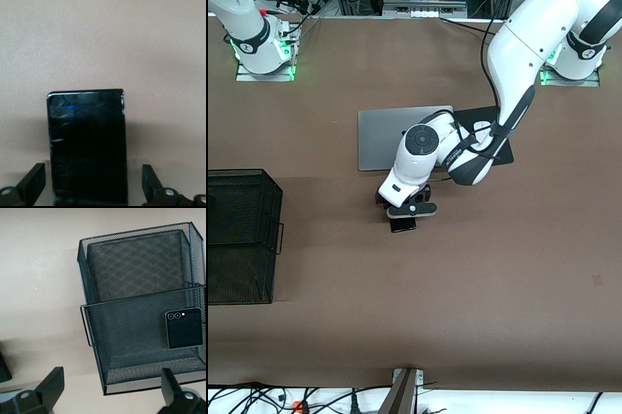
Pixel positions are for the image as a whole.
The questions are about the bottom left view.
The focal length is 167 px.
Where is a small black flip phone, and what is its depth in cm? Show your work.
Pixel: (184, 328)
Edges: (166, 329), (201, 326)
Apparent size = sqrt((201 - 166)**2 + (329 - 326)**2) = 35 px
Actual size ~ 7.0 cm
Distance = focal length * actual size / apparent size = 167 * 7.0 / 35 = 33.4 cm
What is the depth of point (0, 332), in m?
0.479
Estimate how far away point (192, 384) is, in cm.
52.7
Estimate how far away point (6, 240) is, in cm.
42.3
